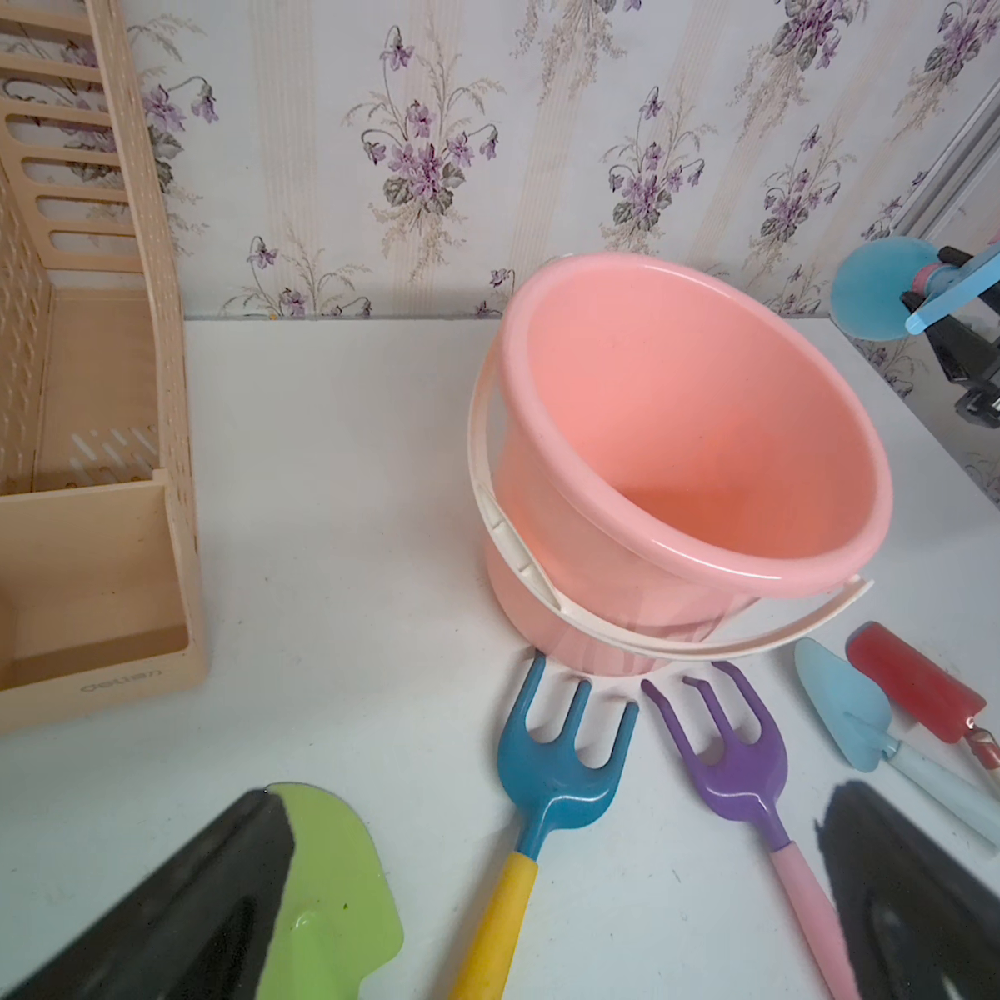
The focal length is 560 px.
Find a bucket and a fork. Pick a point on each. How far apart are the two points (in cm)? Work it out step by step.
Bucket: pixel (695, 481), depth ≈ 42.1 cm
Fork: pixel (739, 786), depth ≈ 34.7 cm
Gap across the image ≈ 17.8 cm
Depth gap = 42.1 - 34.7 = 7.4 cm
Total distance = √(gap across the image² + depth gap²) = √(17.8² + 7.4²) = 19.3 cm
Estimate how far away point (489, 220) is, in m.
0.524
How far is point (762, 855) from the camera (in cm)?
34.6
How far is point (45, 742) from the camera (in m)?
0.270
